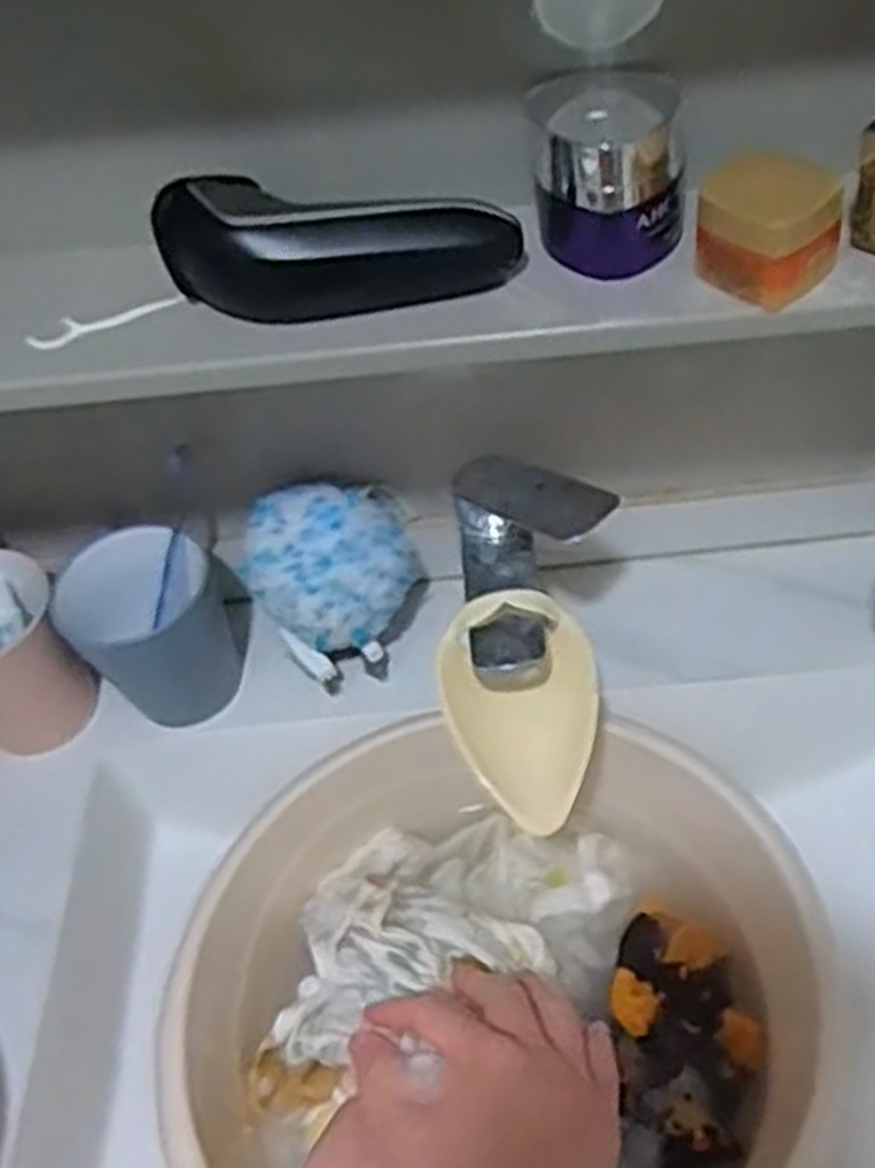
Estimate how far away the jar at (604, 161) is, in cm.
50.6
